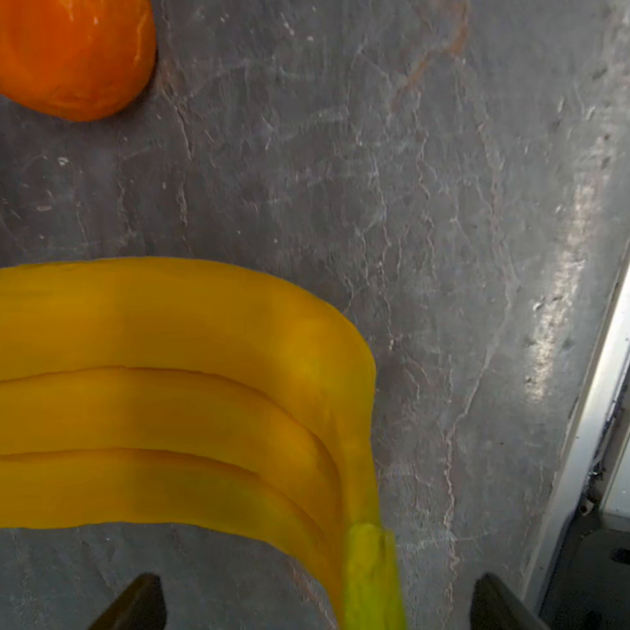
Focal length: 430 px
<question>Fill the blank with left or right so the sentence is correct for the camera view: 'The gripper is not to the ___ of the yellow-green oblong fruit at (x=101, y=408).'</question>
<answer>left</answer>
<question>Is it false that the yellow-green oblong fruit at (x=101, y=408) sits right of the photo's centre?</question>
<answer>yes</answer>
